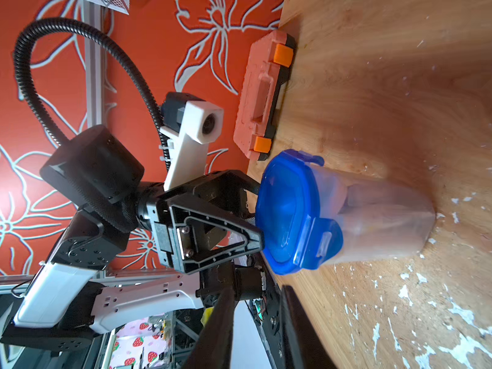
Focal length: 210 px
> how much to nudge the hand left or right for the blue lid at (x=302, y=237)
From here, 1 in to the right.
